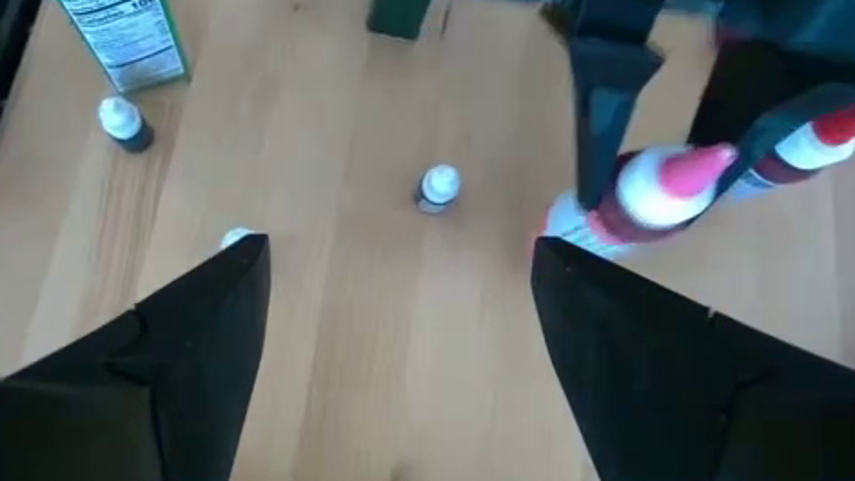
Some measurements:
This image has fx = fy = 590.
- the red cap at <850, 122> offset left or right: 18.7 cm to the right.
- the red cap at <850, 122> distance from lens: 23.3 cm.
